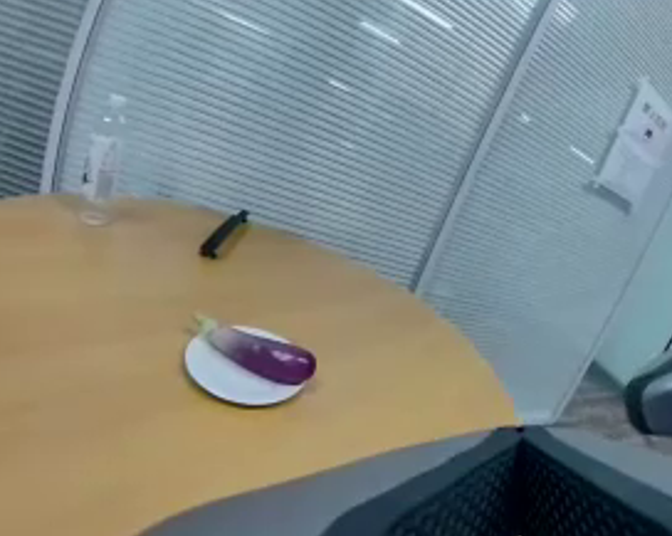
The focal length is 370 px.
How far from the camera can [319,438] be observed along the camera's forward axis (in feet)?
1.457

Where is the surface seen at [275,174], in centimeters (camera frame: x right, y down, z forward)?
(-16.8, -24.6, 104.7)

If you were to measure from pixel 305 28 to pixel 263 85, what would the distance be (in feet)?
0.578

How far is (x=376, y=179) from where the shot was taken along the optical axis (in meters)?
1.082

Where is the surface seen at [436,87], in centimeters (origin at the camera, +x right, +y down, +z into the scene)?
(25.1, -51.8, 98.1)

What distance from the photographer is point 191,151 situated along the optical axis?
3.294 ft

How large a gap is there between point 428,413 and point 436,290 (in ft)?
2.566

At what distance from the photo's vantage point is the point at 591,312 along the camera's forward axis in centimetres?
144.4

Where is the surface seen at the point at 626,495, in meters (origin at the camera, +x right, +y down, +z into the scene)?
(0.053, 0.050, 0.054)

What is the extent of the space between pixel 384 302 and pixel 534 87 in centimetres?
83.9

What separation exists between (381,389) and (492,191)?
2.758 feet

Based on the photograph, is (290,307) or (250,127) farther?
(250,127)

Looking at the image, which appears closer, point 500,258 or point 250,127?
point 250,127

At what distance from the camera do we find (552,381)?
159.3cm

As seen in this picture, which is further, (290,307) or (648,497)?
(290,307)

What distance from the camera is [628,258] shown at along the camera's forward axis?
134.2cm

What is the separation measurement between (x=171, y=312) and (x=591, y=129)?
4.428 feet

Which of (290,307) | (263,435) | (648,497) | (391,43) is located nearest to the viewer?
(648,497)

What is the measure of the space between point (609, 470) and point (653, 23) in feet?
5.514

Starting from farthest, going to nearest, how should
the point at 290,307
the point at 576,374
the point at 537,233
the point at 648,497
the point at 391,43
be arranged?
the point at 576,374
the point at 537,233
the point at 391,43
the point at 290,307
the point at 648,497

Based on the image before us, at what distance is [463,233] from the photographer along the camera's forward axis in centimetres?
118.5

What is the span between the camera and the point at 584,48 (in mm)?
935

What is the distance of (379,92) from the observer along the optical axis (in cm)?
97.9
